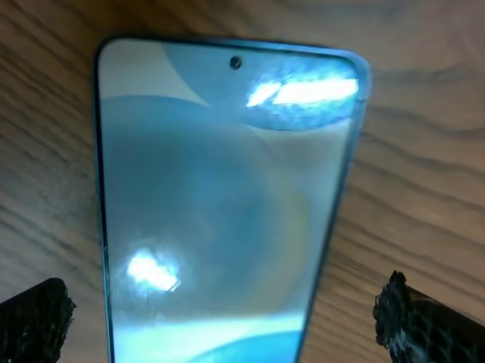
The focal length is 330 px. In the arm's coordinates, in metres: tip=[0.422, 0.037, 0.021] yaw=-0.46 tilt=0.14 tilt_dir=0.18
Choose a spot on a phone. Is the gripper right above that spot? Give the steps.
Phone: at (224, 192)
Spot straight below the gripper: (220, 253)
Gap right in the image ≈ 0.001 m
Gap up in the image ≈ 0.024 m
Image right, in the arm's axes = (cos(yaw), sin(yaw)) = (cos(-0.46), sin(-0.46)) = (0.896, -0.444)
Image up, in the arm's axes = (-sin(yaw), cos(yaw)) = (0.444, 0.896)
Move = gap right · image right + gap up · image up = 0.001 · (0.896, -0.444) + 0.024 · (0.444, 0.896) = (0.012, 0.021) m
Goal = tip + move = (0.422, 0.037) + (0.012, 0.021) = (0.434, 0.058) m
Distance to move = √(0.012² + 0.021²) = 0.024 m
Lined up (within 0.02 m)? 0.024 ≥ 0.02, so no
